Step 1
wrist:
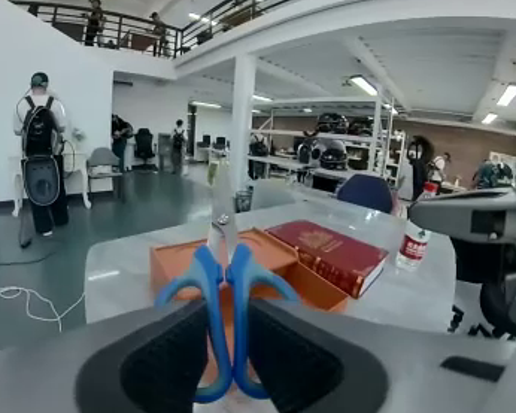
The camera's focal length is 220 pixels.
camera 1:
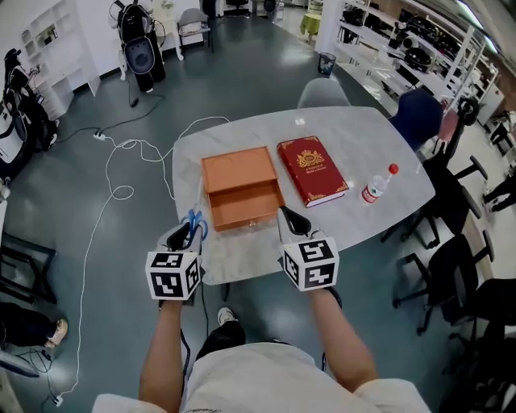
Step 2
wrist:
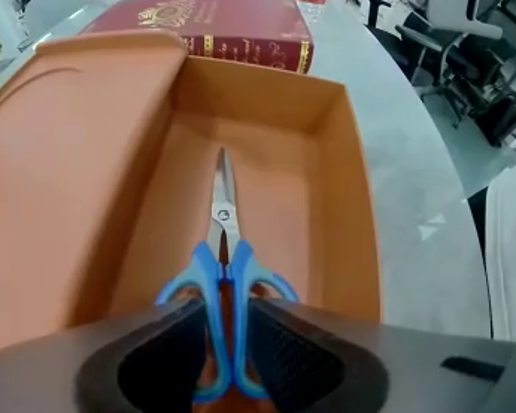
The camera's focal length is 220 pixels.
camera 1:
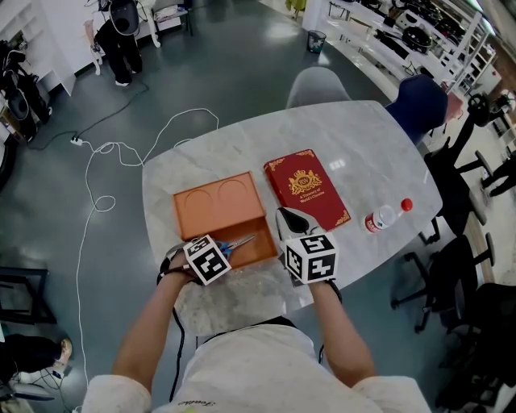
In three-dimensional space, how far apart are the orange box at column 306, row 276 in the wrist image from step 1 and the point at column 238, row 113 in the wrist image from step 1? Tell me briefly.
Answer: About 3.41 m.
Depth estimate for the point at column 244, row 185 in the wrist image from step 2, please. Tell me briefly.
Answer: 0.16 m, roughly.
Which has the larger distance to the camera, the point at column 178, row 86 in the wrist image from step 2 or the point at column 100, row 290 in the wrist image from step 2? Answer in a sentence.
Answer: It's the point at column 178, row 86 in the wrist image from step 2.
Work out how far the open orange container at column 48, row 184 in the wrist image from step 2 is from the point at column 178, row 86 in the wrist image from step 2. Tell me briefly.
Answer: Approximately 0.12 m.
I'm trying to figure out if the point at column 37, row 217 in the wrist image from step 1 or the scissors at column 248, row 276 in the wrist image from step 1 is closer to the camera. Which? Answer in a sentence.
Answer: The scissors at column 248, row 276 in the wrist image from step 1 sits closer.
